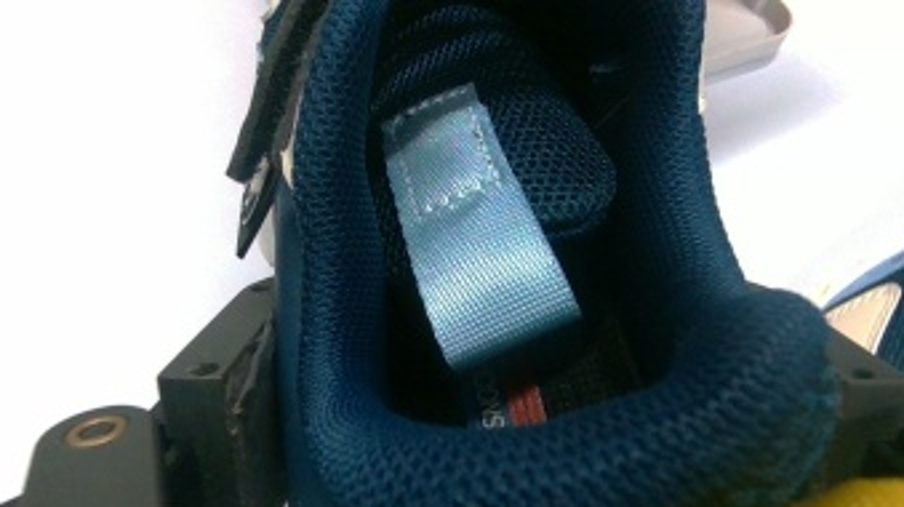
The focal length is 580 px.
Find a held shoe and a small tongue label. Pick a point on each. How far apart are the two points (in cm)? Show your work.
Held shoe: at (532, 268), depth: about 7.9 cm
Small tongue label: at (518, 404), depth: about 8.4 cm
Offset across the image: about 1.9 cm
Depth offset = 8.4 - 7.9 = 0.5 cm
Straight-line distance = sqrt(offset across the image^2 + depth offset^2) = sqrt(1.9^2 + 0.5^2) = 2.0 cm
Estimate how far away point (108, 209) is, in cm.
22.9
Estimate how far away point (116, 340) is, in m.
0.205
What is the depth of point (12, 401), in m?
0.193
